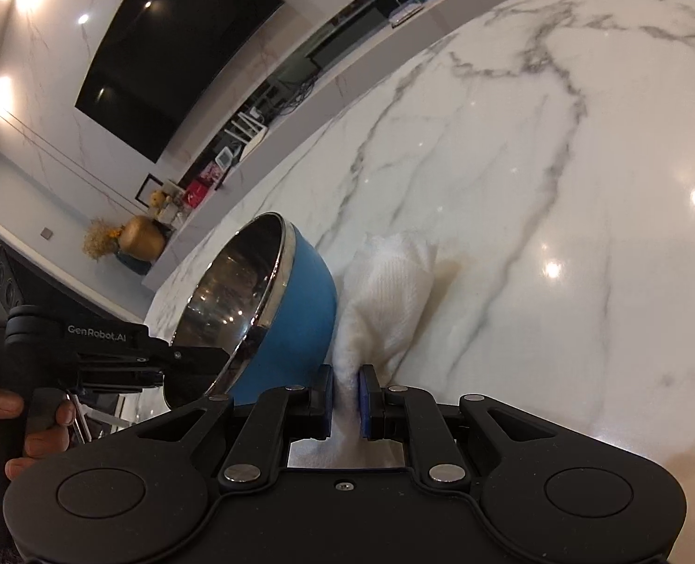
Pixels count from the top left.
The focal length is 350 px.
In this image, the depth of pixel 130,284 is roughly 293 cm.
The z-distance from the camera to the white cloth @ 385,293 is 16 cm.
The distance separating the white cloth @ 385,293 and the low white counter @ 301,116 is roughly 182 cm.
